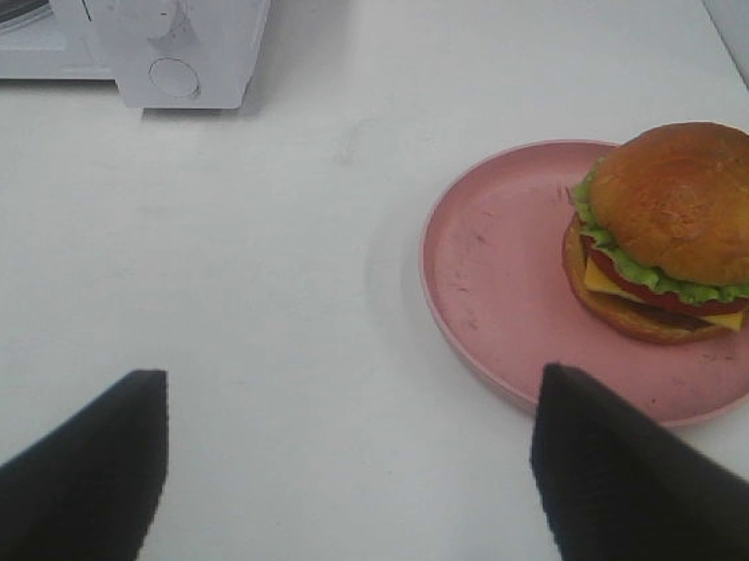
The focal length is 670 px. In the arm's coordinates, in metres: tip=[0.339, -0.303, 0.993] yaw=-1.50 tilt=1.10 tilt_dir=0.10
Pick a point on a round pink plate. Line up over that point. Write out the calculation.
Round pink plate: at (499, 281)
Where the gripper would land: below the picture
Gap right in the picture: about 0.087 m
Gap up in the picture: about 0.202 m
Picture right, in the arm's axes = (cos(yaw), sin(yaw)) = (cos(-1.50), sin(-1.50)) = (0.071, -0.997)
Picture up, in the arm's axes = (-sin(yaw), cos(yaw)) = (0.997, 0.071)
Move = gap right * picture right + gap up * picture up = 0.087 * (0.071, -0.997) + 0.202 * (0.997, 0.071) = (0.208, -0.072) m
New position = tip + move = (0.339, -0.303) + (0.208, -0.072) = (0.547, -0.375) m
Length of the move = sqrt(0.208^2 + (-0.072)^2) = 0.220 m
Lined up to begin with (within 0.02 m)? 0.220 >= 0.02, so no
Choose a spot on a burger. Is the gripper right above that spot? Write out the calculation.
Burger: at (675, 226)
Where the gripper would land: below the picture
Gap right in the picture: about 0.154 m
Gap up in the picture: about 0.165 m
Picture right, in the arm's axes = (cos(yaw), sin(yaw)) = (cos(-1.50), sin(-1.50)) = (0.071, -0.997)
Picture up, in the arm's axes = (-sin(yaw), cos(yaw)) = (0.997, 0.071)
Move = gap right * picture right + gap up * picture up = 0.154 * (0.071, -0.997) + 0.165 * (0.997, 0.071) = (0.175, -0.142) m
New position = tip + move = (0.339, -0.303) + (0.175, -0.142) = (0.514, -0.445) m
Length of the move = sqrt(0.175^2 + (-0.142)^2) = 0.225 m
Lined up (within 0.02 m)? 0.225 >= 0.02, so no
